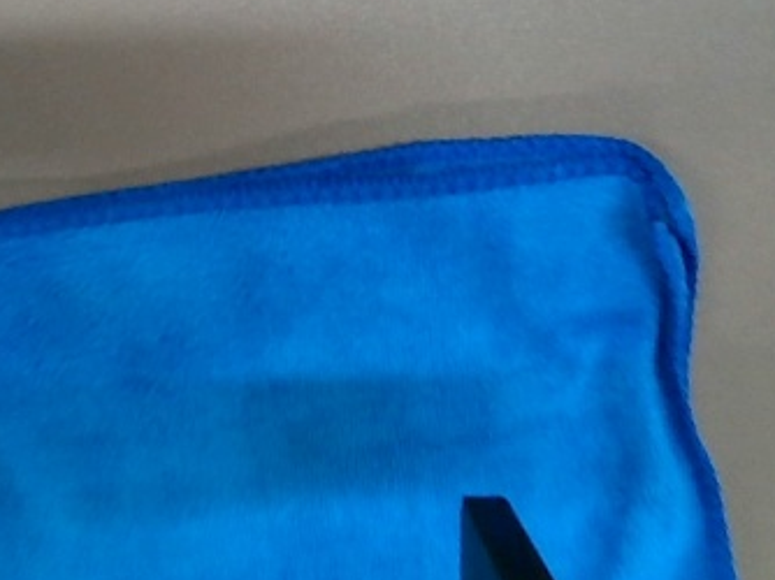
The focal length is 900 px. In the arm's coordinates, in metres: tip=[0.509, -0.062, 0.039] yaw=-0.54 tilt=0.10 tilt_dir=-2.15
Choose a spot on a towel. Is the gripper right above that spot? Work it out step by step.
Towel: at (191, 416)
Where the gripper would land: (207, 413)
Error right in the picture: about -0.003 m
Error up in the picture: about -0.001 m
Picture right, in the arm's axes = (cos(yaw), sin(yaw)) = (cos(-0.54), sin(-0.54)) = (0.858, -0.514)
Picture up, in the arm's axes = (-sin(yaw), cos(yaw)) = (0.514, 0.858)
Move = error right * picture right + error up * picture up = -0.003 * (0.858, -0.514) + (-0.001) * (0.514, 0.858) = (-0.003, 0.001) m
Goal = tip + move = (0.509, -0.062) + (-0.003, 0.001) = (0.506, -0.061) m
Distance to move = sqrt((-0.003)^2 + 0.001^2) = 0.003 m
Lined up (within 0.02 m)? 0.003 < 0.02, so yes
